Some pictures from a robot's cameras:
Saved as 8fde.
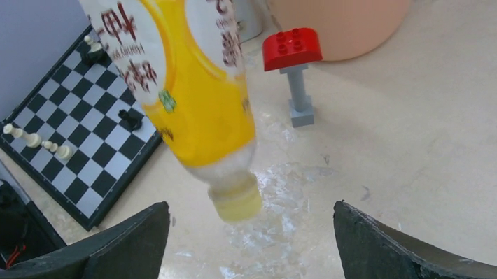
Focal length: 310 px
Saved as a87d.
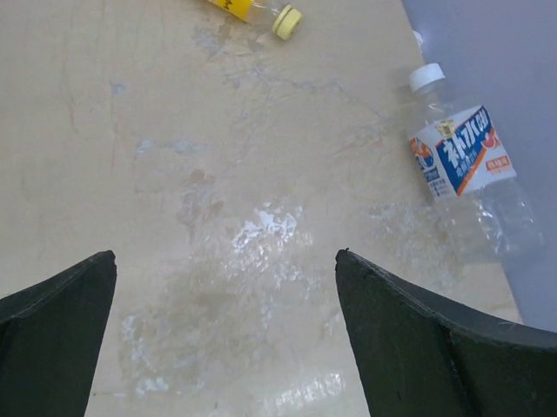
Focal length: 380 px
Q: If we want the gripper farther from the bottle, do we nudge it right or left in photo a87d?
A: left
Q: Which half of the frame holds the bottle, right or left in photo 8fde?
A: left
